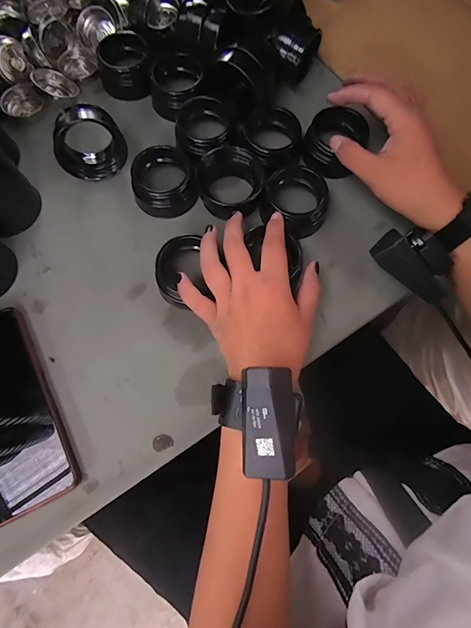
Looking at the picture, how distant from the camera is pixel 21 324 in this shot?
32.1cm

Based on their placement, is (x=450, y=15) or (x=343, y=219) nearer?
(x=343, y=219)

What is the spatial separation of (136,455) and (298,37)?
429 millimetres

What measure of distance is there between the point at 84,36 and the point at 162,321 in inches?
13.58

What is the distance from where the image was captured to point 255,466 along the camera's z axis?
0.230 meters

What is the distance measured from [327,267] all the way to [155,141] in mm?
227

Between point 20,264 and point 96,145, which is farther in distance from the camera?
point 96,145

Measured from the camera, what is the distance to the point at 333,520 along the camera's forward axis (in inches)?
12.15

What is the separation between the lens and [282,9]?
0.358 meters

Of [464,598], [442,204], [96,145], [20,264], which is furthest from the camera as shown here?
[96,145]

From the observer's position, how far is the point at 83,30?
408 mm

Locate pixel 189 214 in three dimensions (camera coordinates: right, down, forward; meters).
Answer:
(-0.046, -0.098, 0.362)

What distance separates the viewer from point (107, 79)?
15.69 inches

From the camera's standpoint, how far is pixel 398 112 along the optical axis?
29.1cm

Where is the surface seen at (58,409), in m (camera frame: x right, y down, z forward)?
(-0.147, 0.080, 0.304)

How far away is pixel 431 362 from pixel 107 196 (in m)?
0.673

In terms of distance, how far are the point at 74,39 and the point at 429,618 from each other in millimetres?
581

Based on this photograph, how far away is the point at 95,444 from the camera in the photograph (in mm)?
301

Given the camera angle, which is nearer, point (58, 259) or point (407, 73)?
point (58, 259)

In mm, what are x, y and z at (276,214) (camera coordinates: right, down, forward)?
(36, -87, 320)

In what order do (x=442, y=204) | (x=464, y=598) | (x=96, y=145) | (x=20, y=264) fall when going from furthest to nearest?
(x=96, y=145), (x=20, y=264), (x=442, y=204), (x=464, y=598)

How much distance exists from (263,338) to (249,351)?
0.047 ft

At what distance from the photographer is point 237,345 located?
0.284 metres
